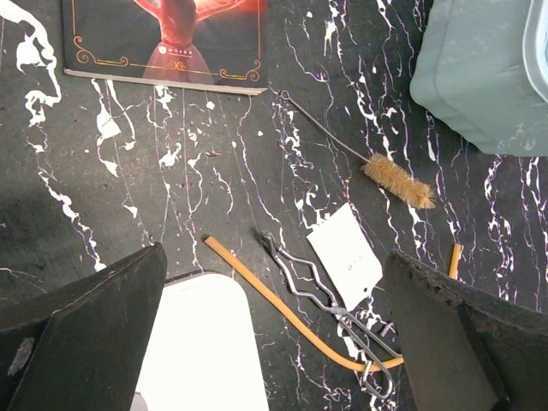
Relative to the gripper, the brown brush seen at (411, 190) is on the right.
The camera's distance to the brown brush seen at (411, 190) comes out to 15.3 inches.
